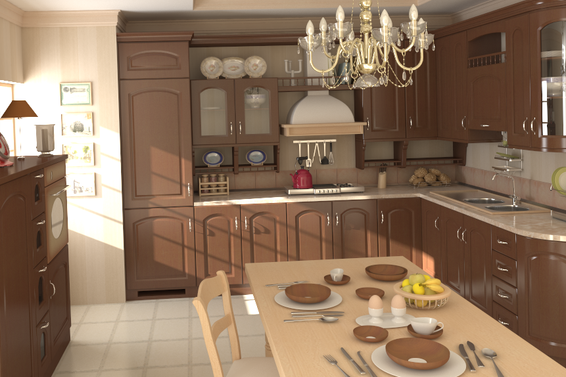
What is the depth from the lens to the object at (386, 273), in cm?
288.8
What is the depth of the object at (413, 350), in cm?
193.3
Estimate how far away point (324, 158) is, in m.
5.693
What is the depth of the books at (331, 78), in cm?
558.7
